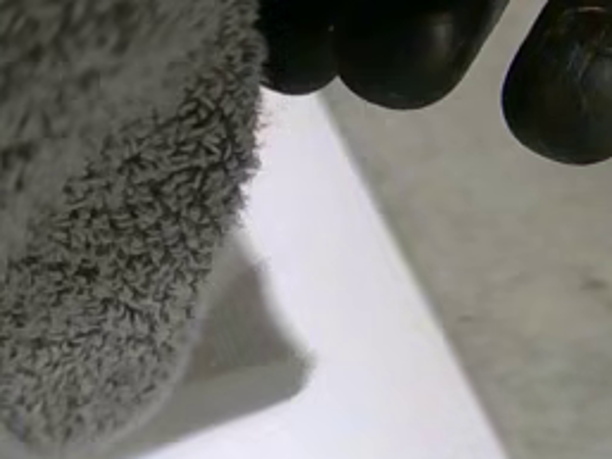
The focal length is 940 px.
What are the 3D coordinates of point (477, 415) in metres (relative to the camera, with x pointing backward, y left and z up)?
(-0.647, -0.116, -0.125)

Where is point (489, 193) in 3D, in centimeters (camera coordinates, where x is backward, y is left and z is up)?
(-63.3, -12.3, 2.5)

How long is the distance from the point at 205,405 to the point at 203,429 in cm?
1.2

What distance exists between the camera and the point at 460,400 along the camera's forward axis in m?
0.634

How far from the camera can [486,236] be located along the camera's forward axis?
63.9 centimetres

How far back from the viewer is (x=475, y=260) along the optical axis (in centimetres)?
64.6

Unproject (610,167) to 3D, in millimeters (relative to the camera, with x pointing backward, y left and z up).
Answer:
(-601, -194, 40)

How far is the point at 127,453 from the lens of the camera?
0.325 m

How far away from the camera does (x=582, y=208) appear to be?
2.008 feet

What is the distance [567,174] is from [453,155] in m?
0.076

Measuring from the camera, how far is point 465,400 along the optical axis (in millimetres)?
643

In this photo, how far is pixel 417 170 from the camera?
649mm

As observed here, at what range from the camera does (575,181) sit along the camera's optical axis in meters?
0.611

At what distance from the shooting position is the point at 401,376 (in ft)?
1.835
